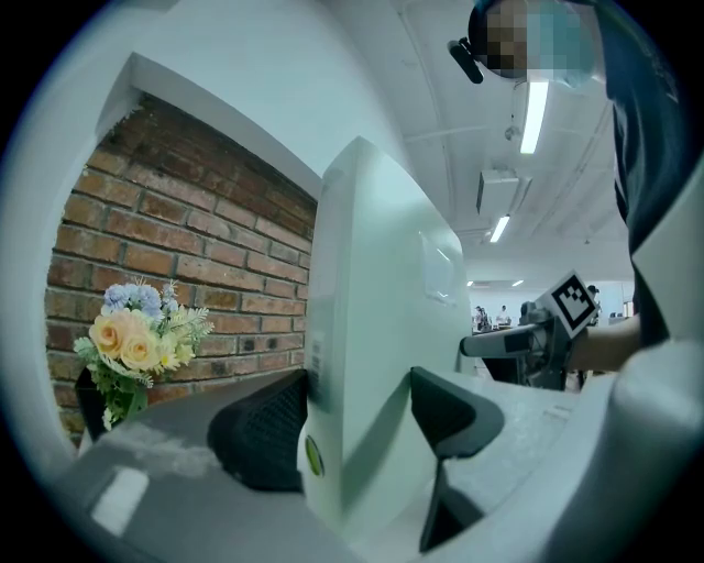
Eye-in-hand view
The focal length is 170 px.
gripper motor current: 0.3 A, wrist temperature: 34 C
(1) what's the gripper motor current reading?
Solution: 0.3 A
(2) Under 20 cm from the camera, the spot at (263, 323)? (yes/no)
Solution: No
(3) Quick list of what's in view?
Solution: Gripper jaws, pale box-like object, flowers, brick wall, ceiling lights, person, square black-and-white marker
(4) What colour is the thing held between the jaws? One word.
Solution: White
(5) Pick the nearer of the point located at (373, 329) and the spot at (406, 165).
Solution: The point located at (373, 329).
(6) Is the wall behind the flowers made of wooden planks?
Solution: No, it's brick.
